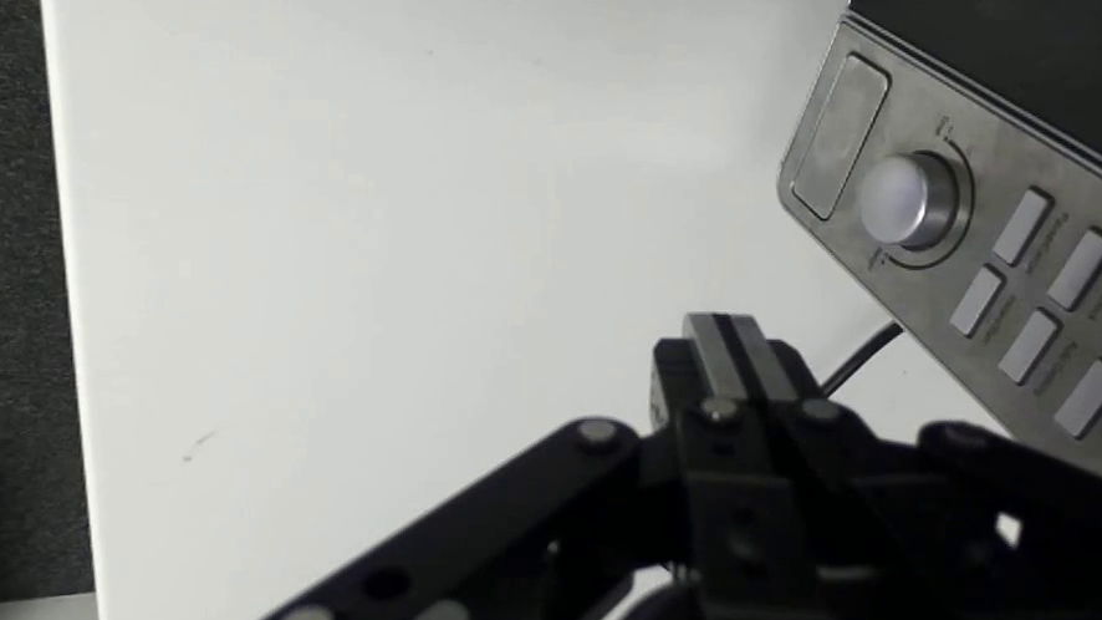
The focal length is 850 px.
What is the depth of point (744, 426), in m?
0.120
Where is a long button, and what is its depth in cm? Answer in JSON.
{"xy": [1090, 254], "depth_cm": 23.0}
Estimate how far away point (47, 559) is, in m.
1.635
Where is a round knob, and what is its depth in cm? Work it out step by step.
Location: (907, 198)
Edge pixels: (857, 201), (957, 201)
Size in pixels = 957 - 857 = 100 px
Actual size ≈ 3.2 cm
Depth = focal length · actual size / size in pixels = 850 · 3.2 / 100 = 27.2 cm
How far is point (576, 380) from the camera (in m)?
0.411
